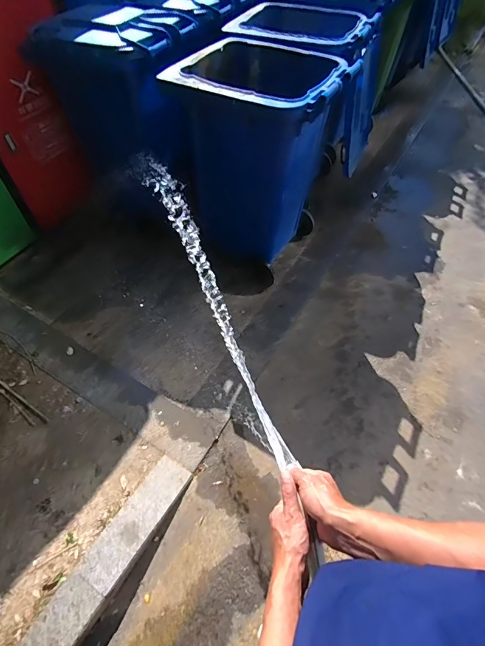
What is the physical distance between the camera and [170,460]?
147.3 cm

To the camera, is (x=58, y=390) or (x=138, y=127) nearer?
(x=58, y=390)

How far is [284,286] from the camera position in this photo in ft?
6.205

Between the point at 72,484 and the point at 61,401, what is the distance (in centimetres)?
38.1

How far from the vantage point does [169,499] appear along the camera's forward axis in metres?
1.369

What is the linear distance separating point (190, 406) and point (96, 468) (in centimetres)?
45.2

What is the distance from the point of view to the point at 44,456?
1.479 metres

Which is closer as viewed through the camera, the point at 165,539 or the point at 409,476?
the point at 165,539

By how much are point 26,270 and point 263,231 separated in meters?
1.381

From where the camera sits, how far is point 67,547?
49.70 inches

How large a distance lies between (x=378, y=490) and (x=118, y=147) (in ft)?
7.025

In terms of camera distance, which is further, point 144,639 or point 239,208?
point 239,208

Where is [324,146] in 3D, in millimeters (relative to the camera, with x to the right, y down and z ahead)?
(574, -1234, 2483)

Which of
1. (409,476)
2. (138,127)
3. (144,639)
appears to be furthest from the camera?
(138,127)

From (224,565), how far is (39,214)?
2.067 m

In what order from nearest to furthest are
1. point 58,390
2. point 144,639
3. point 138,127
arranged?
point 144,639 → point 58,390 → point 138,127

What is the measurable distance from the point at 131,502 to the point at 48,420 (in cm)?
54.7

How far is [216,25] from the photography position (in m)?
1.721

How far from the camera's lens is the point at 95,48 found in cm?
147.6

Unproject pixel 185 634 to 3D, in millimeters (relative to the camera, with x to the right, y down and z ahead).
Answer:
(-188, 1029, 1156)

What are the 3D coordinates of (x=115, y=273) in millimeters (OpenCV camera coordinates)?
(-730, -285, 2030)

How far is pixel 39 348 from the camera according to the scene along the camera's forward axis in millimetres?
1776

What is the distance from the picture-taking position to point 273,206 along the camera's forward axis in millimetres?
1904
